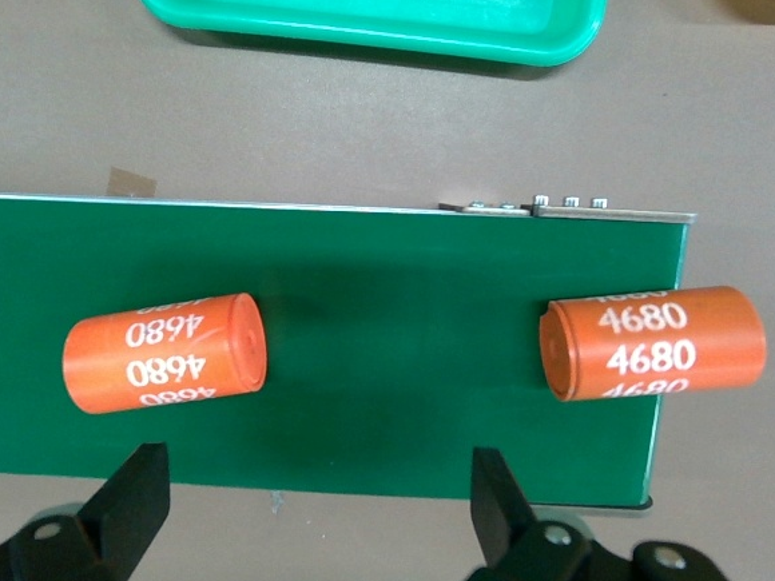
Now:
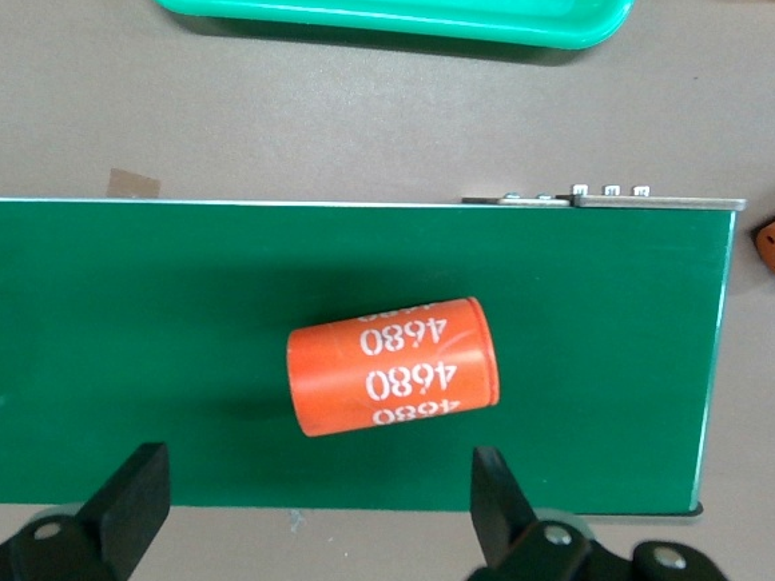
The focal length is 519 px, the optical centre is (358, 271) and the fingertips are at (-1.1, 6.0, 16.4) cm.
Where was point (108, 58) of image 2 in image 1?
[111, 65]
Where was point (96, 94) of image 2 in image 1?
[99, 98]
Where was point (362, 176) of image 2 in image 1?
[345, 181]
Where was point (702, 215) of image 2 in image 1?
[654, 228]
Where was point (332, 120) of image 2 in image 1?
[317, 128]
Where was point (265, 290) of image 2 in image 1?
[249, 286]
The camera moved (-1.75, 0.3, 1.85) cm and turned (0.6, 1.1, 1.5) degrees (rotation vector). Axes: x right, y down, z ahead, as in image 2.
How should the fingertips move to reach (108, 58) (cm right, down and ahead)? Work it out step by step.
Match in image 1: (111, 65)
Lens distortion: small
With the camera's turn undone = (111, 65) rotated by (-0.6, -1.1, -1.5) degrees = (94, 76)
Shift in y = 76 - 58 = 18 px
Pixels from centre = 76 - 271 = -195 px
Depth = (focal length * move down - pixels from centre * move ahead) / shift = (519 * 0.3 - (-195) * 1.85) / 18 = (155.7 - (-360.75)) / 18 = 516.45 / 18 = 28.7 cm
Right of the camera: about -14.0 cm
Down from the camera: about -12.0 cm
From the fingertips = (right, down, depth) - fingertips = (-14.0, -12.0, 28.7) - (-1.1, 6.0, 16.4) = (-12.9, -18.0, 12.3) cm
Would closing now pinch that exact spot? no
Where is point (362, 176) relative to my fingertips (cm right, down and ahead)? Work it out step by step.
Match in image 1: (345, 181)
Lens distortion: small
With the camera's turn undone = (345, 181) rotated by (-0.6, -1.1, -1.5) degrees = (333, 187)
Shift in x = 333 - 362 = -29 px
Pixels from centre = 333 - 358 = -25 px
Depth = (focal length * move right - pixels from centre * move ahead) / shift = (519 * (-1.75) - (-25) * 1.85) / (-29) = (-908.25 - (-46.25)) / (-29) = -862 / (-29) = 29.7 cm
Right of the camera = (x - centre x) * depth / focal length = (362 - 358) * 29.7 / 519 = 0.2 cm
Down from the camera = (y - centre y) * depth / focal length = (176 - 271) * 29.7 / 519 = -5.4 cm
From the fingertips = (right, down, depth) - fingertips = (0.2, -5.4, 29.7) - (-1.1, 6.0, 16.4) = (1.3, -11.4, 13.3) cm
Would closing now pinch that exact spot? no
